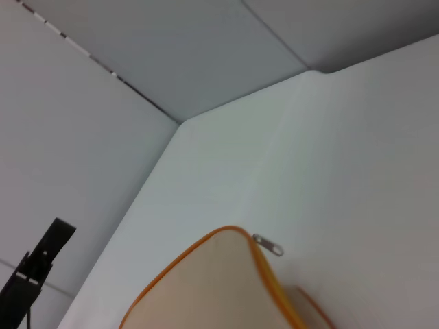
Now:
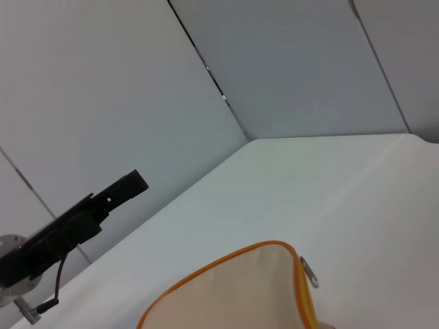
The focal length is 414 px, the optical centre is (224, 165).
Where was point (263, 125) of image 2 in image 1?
[185, 105]
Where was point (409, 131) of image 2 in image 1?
[308, 68]
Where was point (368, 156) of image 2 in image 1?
[281, 105]
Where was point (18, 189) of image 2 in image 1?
out of view
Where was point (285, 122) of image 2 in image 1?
[202, 96]
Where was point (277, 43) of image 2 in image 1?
[162, 27]
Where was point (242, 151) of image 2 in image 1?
[176, 137]
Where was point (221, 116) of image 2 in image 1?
[143, 111]
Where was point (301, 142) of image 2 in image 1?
[224, 110]
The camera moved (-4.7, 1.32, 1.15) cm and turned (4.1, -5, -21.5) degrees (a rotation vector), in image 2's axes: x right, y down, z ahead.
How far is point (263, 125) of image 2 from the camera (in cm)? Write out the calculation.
Same point in image 1: (185, 105)
Lens distortion: small
Without the rotation = (185, 105) rotated by (-4.1, 5, 21.5) degrees = (240, 131)
Parallax in x = 240 − 263 = -23 px
Pixels from centre = 240 − 224 = 16 px
Depth = (focal length × move right − pixels from centre × move ahead) ÷ parallax = (414 × (-4.7) − 16 × 1.15) ÷ (-23) = (-1945.8 − 18.4) ÷ (-23) = -1964.2 ÷ (-23) = 85.4 cm
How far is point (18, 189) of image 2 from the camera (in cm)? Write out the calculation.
Same point in image 1: out of view, so can't triangulate
Estimated depth ≈ 73.4 cm
